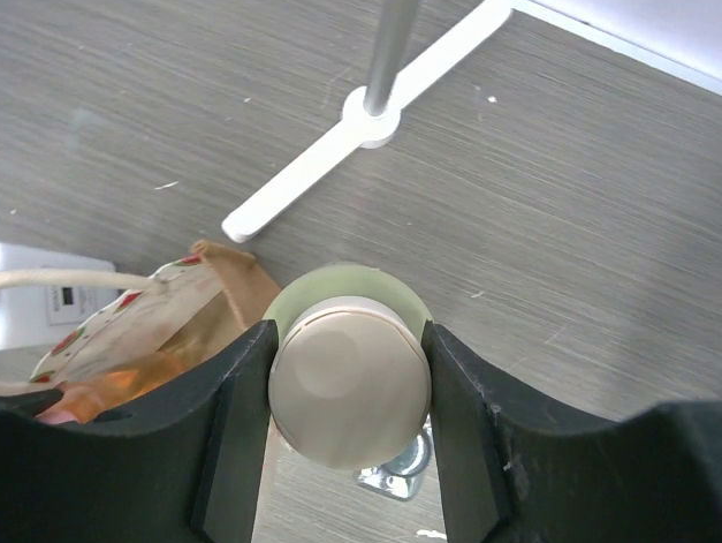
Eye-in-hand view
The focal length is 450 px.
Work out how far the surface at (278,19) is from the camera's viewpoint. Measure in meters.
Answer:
~0.484 m
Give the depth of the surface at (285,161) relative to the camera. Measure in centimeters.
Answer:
~47.3 cm
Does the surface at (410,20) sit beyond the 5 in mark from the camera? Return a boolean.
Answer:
true
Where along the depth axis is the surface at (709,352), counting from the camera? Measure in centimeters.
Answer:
~47.6 cm
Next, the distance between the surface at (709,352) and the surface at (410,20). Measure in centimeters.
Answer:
~45.9 cm
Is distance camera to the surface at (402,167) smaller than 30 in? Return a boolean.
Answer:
true
